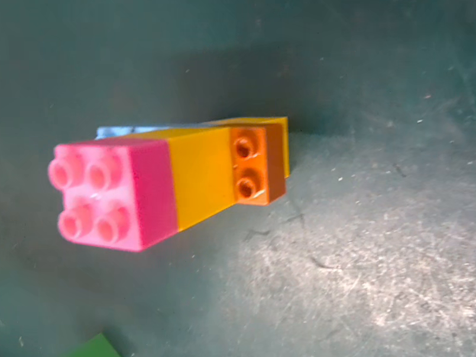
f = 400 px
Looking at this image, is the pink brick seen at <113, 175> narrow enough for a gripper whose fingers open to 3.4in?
Yes
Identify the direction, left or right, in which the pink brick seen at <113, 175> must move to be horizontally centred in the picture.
right
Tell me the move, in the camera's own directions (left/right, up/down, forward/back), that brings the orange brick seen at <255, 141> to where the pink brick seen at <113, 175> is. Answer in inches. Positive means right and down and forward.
[-1.6, 0.7, -1.9]
